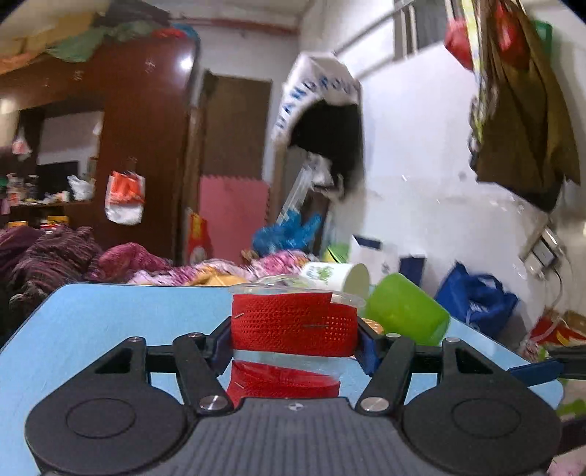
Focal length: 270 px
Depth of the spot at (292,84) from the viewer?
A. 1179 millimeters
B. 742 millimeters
A

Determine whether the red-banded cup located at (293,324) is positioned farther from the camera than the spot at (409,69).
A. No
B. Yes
A

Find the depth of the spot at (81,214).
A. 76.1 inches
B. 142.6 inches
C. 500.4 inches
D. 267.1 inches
A

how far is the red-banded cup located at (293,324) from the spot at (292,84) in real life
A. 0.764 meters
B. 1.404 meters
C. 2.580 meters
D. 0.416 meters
B

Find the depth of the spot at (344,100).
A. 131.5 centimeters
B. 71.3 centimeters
A

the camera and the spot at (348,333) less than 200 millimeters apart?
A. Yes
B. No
A

